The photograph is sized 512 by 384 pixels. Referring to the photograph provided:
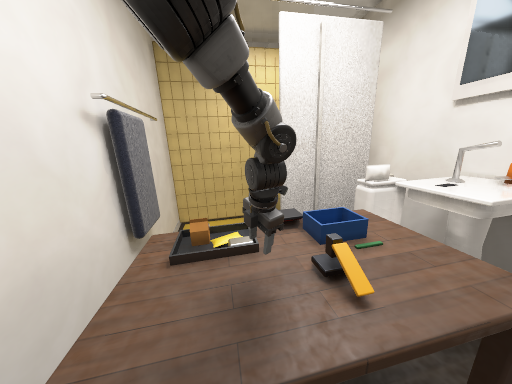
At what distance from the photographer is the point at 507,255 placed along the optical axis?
1300 mm

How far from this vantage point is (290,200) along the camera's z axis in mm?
1851

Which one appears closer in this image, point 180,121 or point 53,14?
point 53,14

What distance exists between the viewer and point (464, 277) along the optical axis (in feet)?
1.660

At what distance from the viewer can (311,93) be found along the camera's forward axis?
1.645 m

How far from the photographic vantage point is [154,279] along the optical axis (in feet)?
1.801

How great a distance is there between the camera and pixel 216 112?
8.598ft

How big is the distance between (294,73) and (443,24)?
4.198 ft

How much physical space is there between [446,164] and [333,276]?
6.039 ft

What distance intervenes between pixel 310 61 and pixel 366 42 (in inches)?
21.87

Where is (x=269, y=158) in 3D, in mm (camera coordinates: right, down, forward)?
(25, -61, 338)

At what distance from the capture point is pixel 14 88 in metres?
0.650

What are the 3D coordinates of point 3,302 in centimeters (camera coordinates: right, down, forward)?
(-76.5, 33.5, 56.2)

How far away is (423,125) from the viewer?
1.748 meters

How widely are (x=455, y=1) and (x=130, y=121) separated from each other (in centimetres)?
261.6

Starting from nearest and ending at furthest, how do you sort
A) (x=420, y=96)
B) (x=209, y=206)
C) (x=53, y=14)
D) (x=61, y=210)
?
(x=61, y=210) → (x=53, y=14) → (x=420, y=96) → (x=209, y=206)

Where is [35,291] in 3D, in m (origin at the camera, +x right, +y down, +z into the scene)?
(-0.782, 0.353, 0.658)

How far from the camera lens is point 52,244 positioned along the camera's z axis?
739 millimetres

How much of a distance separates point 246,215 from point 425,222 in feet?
7.141

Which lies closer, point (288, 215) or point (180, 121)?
point (288, 215)

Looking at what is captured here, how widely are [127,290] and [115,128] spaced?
1024 mm

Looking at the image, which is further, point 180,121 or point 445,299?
point 180,121

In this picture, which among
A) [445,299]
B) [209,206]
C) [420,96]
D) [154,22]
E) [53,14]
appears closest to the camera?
[154,22]
